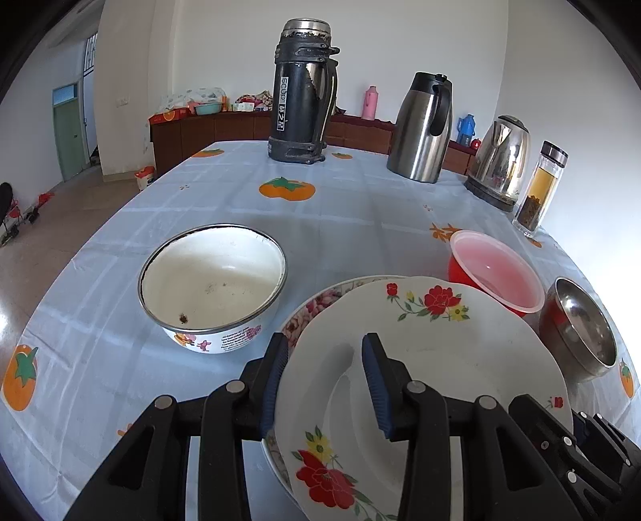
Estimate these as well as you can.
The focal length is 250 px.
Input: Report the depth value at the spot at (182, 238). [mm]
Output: 173 millimeters
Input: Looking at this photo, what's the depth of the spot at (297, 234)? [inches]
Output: 10.7 inches
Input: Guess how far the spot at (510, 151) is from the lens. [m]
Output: 0.415 meters
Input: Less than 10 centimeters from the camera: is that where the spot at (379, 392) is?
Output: yes
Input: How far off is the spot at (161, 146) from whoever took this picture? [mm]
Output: 1864 millimeters
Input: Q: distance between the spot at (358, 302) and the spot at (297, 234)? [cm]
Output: 15.2 centimeters
